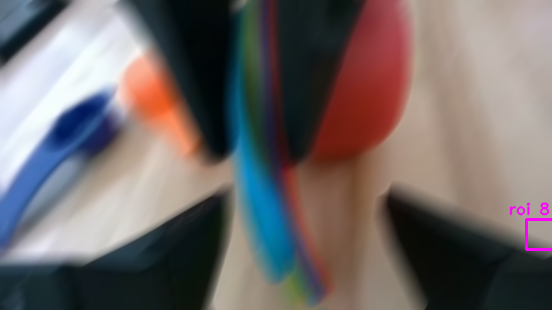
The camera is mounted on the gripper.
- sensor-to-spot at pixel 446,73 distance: 177 mm
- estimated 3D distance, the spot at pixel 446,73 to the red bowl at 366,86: 108 mm
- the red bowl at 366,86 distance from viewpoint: 104 mm
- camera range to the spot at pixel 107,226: 179 mm
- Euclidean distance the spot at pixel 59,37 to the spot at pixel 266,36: 478 mm
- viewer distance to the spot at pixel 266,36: 90 mm
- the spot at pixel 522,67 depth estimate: 165 mm
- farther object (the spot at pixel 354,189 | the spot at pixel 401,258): the spot at pixel 354,189
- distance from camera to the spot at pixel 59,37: 413 mm
